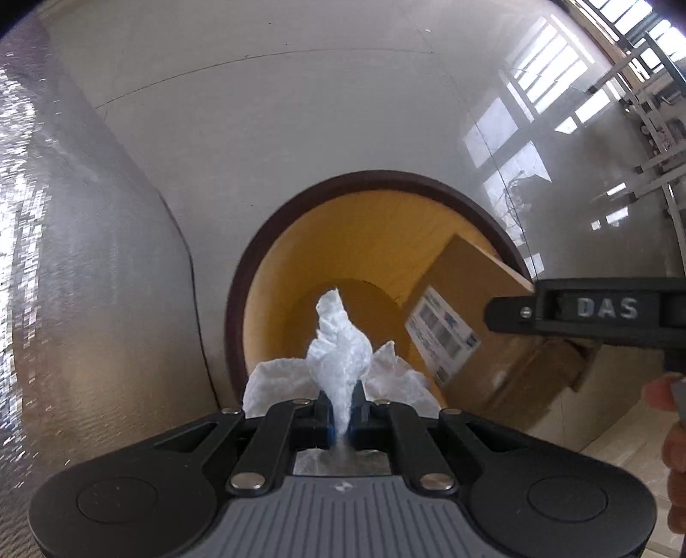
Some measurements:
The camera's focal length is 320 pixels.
**The surface at 524,192 vs the surface at 525,68, which is nearer the lens?**
the surface at 524,192

**Compare the depth of the surface at 550,225 and the surface at 255,143. Which is farther?**
the surface at 550,225

**In this picture, how far from the camera is the surface at 329,167 in mm? Roughly is fine.**
497 mm

